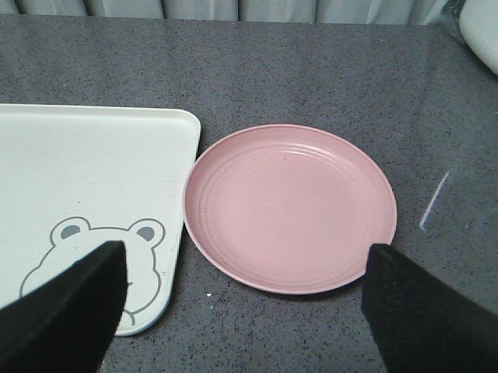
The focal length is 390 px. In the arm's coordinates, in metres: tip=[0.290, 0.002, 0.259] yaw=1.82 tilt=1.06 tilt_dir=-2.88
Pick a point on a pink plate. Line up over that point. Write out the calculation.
Pink plate: at (288, 205)
Where the gripper would land: below the image
Offset right in the image ≈ 0.040 m
Offset up in the image ≈ 0.167 m
Image right, in the arm's axes = (cos(yaw), sin(yaw)) = (cos(1.82), sin(1.82)) = (-0.247, 0.969)
Image up, in the arm's axes = (-sin(yaw), cos(yaw)) = (-0.969, -0.247)
Move = offset right · image right + offset up · image up = 0.040 · (-0.247, 0.969) + 0.167 · (-0.969, -0.247) = (-0.172, -0.002) m
New position = tip + move = (0.290, 0.002) + (-0.172, -0.002) = (0.118, 0.000) m
Distance to move = √((-0.172)² + (-0.002)²) = 0.172 m
Lined up before moving (within 0.02 m)? 0.172 ≥ 0.02, so no
